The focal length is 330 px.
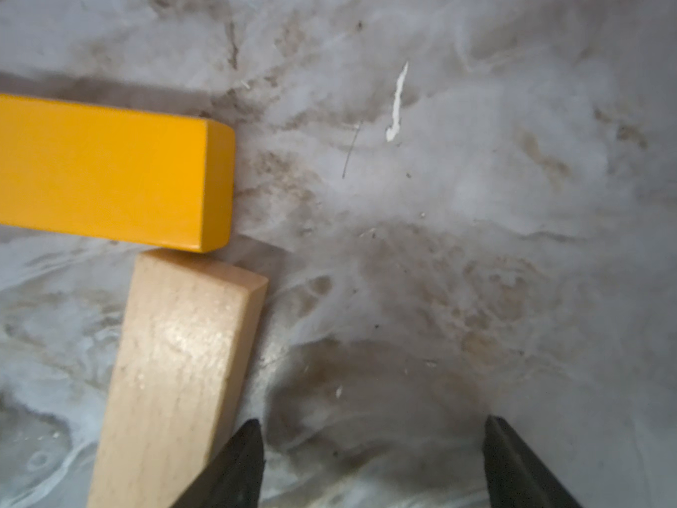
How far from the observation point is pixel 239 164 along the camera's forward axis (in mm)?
94

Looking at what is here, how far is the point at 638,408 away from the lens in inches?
3.37

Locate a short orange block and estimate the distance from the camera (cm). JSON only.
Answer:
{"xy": [86, 167], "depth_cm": 8.5}

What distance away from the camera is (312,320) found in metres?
0.097

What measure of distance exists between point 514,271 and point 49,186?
4.61 inches

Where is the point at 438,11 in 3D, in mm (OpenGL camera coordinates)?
(25, 57, -80)

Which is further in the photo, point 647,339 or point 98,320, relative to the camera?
point 98,320

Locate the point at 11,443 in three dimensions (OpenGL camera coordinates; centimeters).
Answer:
(-10.2, -5.6, -11.9)

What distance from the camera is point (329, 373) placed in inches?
3.88

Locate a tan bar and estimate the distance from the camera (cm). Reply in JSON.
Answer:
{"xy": [174, 379], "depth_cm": 8.9}

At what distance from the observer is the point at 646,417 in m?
0.086

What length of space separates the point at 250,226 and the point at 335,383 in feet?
0.159

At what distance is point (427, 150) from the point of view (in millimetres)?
85

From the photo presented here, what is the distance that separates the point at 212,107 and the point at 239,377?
6.8 centimetres

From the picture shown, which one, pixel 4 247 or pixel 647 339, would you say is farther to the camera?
pixel 4 247

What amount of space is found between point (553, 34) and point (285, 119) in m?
0.071

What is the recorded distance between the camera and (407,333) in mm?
93

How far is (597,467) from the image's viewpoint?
0.090 meters
